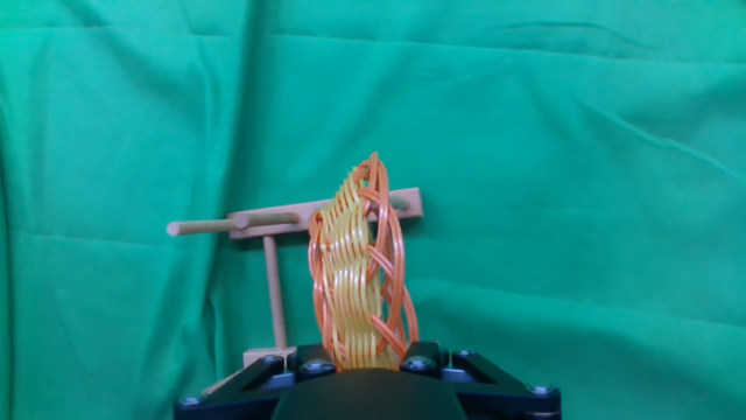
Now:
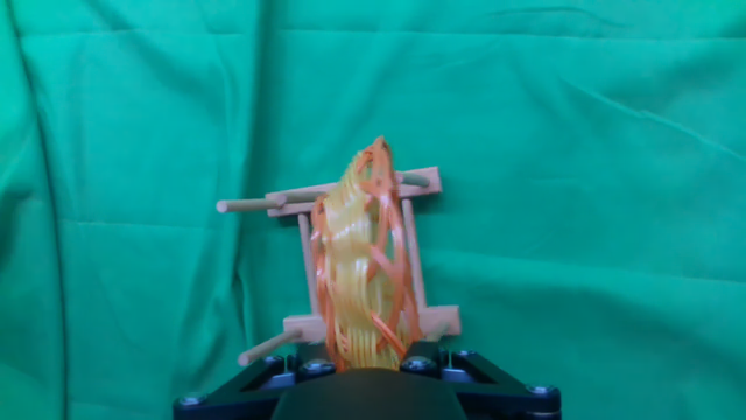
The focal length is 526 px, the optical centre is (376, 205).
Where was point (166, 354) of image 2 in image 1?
[125, 386]
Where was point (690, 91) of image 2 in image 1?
[718, 120]
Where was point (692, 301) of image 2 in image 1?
[714, 351]
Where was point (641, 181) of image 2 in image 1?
[662, 216]
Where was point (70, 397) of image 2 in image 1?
out of view
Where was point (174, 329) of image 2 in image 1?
[136, 359]
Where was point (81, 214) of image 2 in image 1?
[37, 226]
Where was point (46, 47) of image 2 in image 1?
[9, 40]
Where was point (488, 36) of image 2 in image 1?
[499, 50]
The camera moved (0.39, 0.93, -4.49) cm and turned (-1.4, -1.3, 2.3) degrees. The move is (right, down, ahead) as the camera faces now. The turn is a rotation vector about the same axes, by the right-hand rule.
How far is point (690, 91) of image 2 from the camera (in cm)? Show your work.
Match in image 1: (718, 120)
Lens distortion: small
Corrected for the turn = (718, 120) rotated by (1.4, 1.3, -2.3) degrees = (733, 91)
Shift in x = 733 - 690 = 43 px
Pixels from centre = 733 - 376 = 357 px
Depth = (focal length * move right - pixels from centre * move ahead) / shift = (526 * 0.39 - 357 * (-4.49)) / 43 = (205.14 - (-1602.93)) / 43 = 1808.07 / 43 = 42.0 cm
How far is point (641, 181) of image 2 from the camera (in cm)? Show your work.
Match in image 1: (662, 216)
Lens distortion: small
Corrected for the turn = (662, 216) rotated by (1.4, 1.3, -2.3) degrees = (678, 191)
Shift in x = 678 - 641 = 37 px
Pixels from centre = 678 - 376 = 302 px
Depth = (focal length * move right - pixels from centre * move ahead) / shift = (526 * 0.39 - 302 * (-4.49)) / 37 = (205.14 - (-1355.98)) / 37 = 1561.12 / 37 = 42.2 cm
